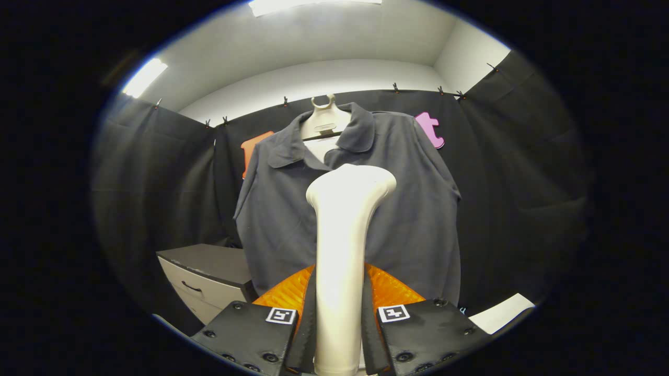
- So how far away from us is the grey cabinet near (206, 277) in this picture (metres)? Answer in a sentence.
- In camera coordinates, the grey cabinet near (206, 277) has a depth of 0.319 m.
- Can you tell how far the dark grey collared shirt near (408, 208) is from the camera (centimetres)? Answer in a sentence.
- From where the picture was taken, the dark grey collared shirt near (408, 208) is about 29.3 cm away.
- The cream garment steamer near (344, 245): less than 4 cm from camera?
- No
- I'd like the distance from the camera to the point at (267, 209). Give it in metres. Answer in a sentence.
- The range from the camera to the point at (267, 209) is 0.342 m.
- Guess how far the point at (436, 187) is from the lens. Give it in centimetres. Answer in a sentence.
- In this image, the depth of the point at (436, 187) is roughly 27.0 cm.
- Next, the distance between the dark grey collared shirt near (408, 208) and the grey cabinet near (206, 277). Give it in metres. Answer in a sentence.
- The segment joining the dark grey collared shirt near (408, 208) and the grey cabinet near (206, 277) has a length of 0.553 m.
